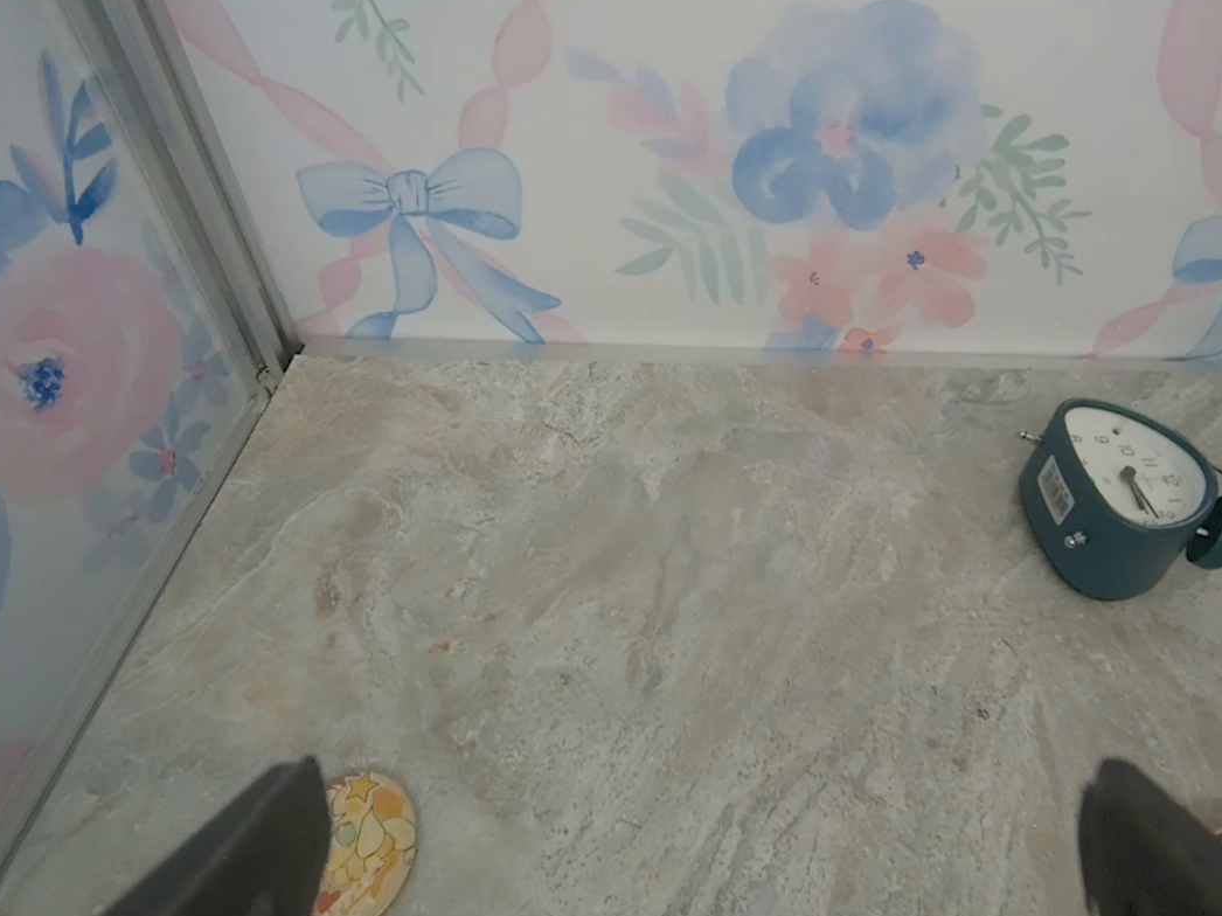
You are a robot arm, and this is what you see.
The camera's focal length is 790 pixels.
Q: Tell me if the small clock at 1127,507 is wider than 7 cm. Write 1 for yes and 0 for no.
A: 1
